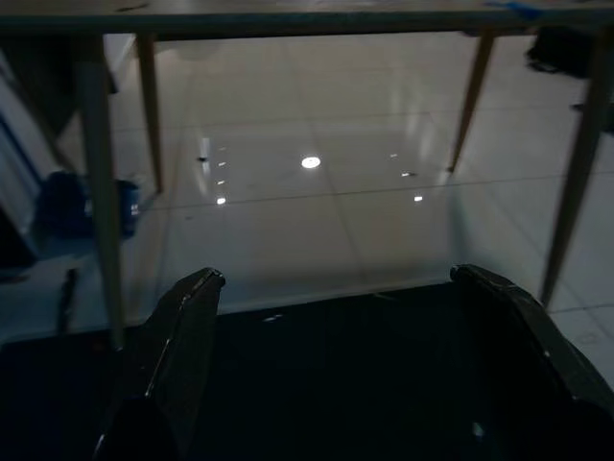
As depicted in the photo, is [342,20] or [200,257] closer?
[342,20]

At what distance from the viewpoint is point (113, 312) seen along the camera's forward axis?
856 millimetres

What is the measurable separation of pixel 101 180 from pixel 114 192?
0.146ft

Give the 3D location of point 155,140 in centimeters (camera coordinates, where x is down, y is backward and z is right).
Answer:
(-26.6, -119.5, -48.8)

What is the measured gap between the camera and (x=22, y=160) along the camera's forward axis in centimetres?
107.9

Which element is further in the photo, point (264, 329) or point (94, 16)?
point (264, 329)

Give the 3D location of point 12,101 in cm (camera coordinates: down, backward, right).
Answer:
(-34.3, -106.0, -82.5)

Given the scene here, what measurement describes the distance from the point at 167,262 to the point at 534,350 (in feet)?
3.772

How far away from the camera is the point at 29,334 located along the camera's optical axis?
942mm

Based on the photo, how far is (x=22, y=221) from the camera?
1.053 metres

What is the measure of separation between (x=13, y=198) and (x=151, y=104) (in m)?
0.437

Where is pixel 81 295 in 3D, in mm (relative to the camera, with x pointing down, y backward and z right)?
(179, -1027, -619)

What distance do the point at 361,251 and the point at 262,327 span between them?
0.382 metres

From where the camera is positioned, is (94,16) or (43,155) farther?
(43,155)

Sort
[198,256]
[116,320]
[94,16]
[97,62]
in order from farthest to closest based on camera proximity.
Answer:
[198,256], [116,320], [97,62], [94,16]

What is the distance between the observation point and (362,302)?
1.033 meters

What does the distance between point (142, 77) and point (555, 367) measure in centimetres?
115.9

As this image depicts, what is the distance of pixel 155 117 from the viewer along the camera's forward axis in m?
1.136

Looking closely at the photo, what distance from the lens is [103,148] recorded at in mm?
666

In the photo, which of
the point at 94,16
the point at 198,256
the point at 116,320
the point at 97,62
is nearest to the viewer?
the point at 94,16

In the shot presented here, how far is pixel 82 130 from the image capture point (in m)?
0.645

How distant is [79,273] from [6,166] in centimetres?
32.9

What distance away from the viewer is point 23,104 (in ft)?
3.649
